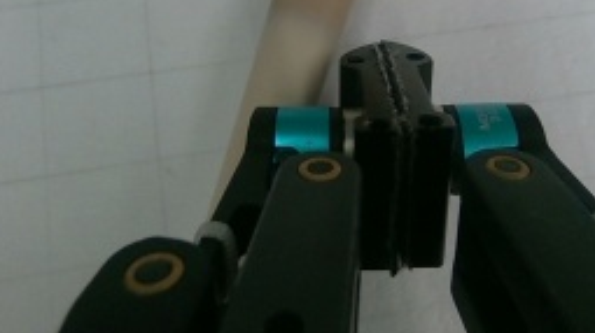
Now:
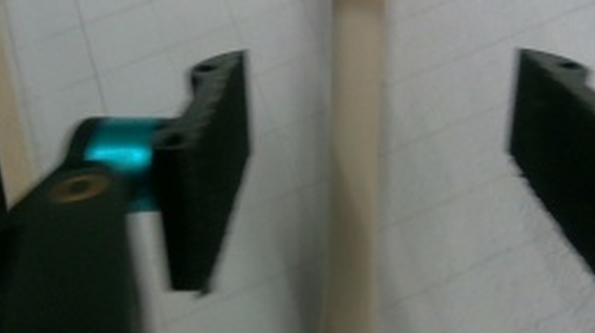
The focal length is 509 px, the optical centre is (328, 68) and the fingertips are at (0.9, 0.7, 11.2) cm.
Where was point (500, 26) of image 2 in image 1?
[511, 85]
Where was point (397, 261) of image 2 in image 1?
out of view
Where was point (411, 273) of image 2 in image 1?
out of view
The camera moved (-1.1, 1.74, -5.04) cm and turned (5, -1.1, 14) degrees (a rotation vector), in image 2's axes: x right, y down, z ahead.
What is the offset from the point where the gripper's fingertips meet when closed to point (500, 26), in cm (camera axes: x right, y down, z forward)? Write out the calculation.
Same point in image 1: (511, 85)
Lens distortion: small
With the camera's turn undone = (511, 85) rotated by (-5, 1.1, -14) degrees = (527, 83)
Shift in y = 83 - 26 = 57 px
Pixels from centre = 83 - 68 = 15 px
Depth = (focal length × move down - pixels from centre × move ahead) / shift = (509 × 1.74 - 15 × (-5.04)) / 57 = (885.66 - (-75.6)) / 57 = 961.26 / 57 = 16.9 cm
Right of the camera = (x - centre x) × depth / focal length = (500 - 328) × 16.9 / 509 = 5.7 cm
Down from the camera = (y - centre y) × depth / focal length = (26 - 68) × 16.9 / 509 = -1.4 cm
Offset = (right, down, depth) - fingertips = (5.7, -1.4, 16.9) - (0.9, 0.7, 11.2) = (4.8, -2.1, 5.7) cm
If I closed now, would that point be between the fingertips? no
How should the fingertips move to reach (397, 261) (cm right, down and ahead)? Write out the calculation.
Same point in image 1: out of view, so can't triangulate
Depth by eye ≈ 14.2 cm
Right of the camera = (x - centre x) × depth / focal length = (397 - 328) × 14.2 / 509 = 1.9 cm
Down from the camera = (y - centre y) × depth / focal length = (261 - 68) × 14.2 / 509 = 5.4 cm
Offset = (right, down, depth) - fingertips = (1.9, 5.4, 14.2) - (0.9, 0.7, 11.2) = (1.0, 4.7, 3.0) cm
If I closed now, would that point be between the fingertips? no
